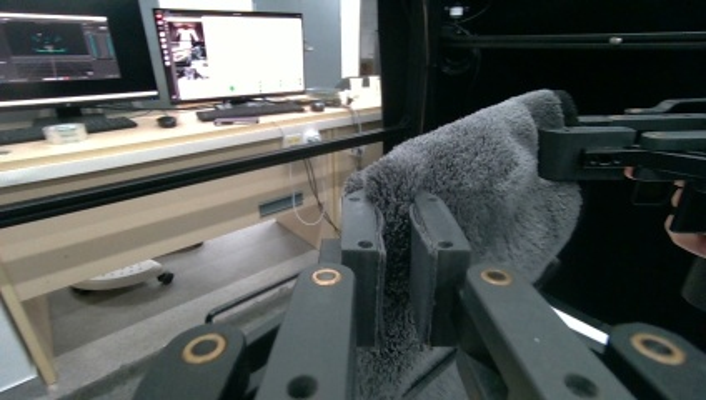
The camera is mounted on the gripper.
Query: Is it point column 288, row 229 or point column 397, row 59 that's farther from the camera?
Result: point column 288, row 229
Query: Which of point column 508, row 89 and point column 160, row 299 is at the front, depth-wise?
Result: point column 508, row 89
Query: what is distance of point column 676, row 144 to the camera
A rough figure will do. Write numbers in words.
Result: fifteen centimetres
